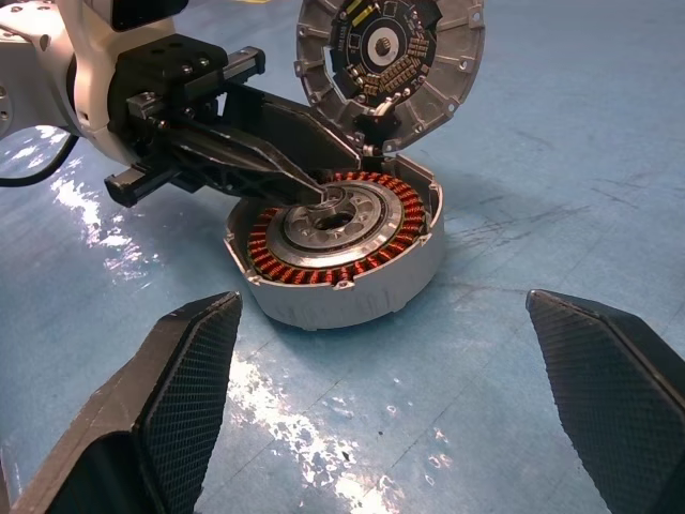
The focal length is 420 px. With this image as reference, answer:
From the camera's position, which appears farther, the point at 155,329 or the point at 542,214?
the point at 542,214

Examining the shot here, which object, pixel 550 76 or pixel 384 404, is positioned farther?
pixel 550 76

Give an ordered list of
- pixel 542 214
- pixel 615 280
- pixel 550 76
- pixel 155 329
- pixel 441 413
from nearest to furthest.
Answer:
1. pixel 155 329
2. pixel 441 413
3. pixel 615 280
4. pixel 542 214
5. pixel 550 76

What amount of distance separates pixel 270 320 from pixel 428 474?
0.299ft

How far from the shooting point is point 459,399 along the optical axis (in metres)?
0.145

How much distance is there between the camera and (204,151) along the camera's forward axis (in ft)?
0.564

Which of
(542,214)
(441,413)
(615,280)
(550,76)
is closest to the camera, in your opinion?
(441,413)

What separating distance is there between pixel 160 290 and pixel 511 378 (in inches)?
6.66

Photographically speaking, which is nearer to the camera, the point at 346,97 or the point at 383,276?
the point at 383,276

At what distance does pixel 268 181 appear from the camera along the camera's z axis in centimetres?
17.1

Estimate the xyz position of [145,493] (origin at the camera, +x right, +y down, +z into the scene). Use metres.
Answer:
(-0.028, 0.035, 0.062)

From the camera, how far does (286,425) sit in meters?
0.152

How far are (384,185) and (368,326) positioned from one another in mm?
67

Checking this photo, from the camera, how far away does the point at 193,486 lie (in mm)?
74

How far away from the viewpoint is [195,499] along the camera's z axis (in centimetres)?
7.5

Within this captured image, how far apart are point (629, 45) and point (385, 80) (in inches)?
9.21

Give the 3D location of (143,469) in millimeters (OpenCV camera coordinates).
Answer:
(-28, 30, 61)

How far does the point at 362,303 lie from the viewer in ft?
0.512

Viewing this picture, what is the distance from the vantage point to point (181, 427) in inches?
2.76

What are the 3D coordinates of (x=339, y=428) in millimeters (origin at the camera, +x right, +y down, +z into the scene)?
(1, 59, 147)

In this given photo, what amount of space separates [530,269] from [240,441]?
13.5cm

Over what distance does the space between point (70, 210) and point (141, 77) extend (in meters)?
0.173

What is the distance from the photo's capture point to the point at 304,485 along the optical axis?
0.446ft
